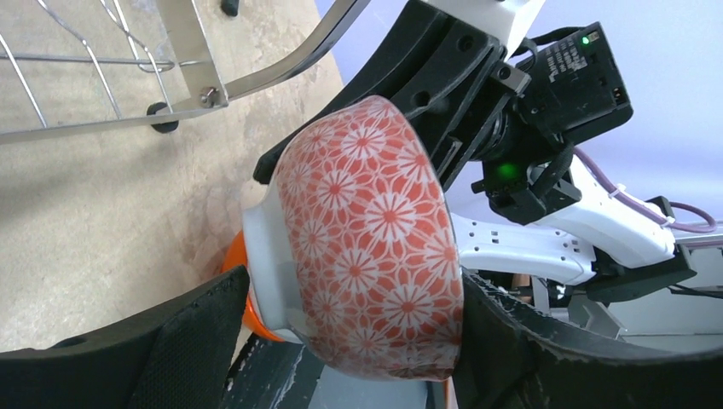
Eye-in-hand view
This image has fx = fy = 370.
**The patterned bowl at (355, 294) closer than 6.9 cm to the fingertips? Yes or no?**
Yes

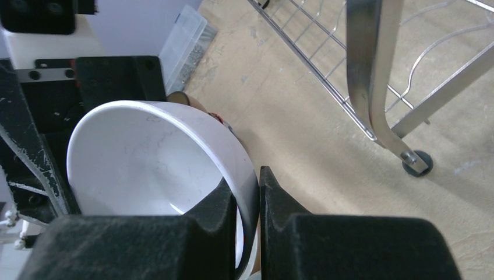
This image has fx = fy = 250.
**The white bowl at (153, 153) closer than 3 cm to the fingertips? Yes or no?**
No

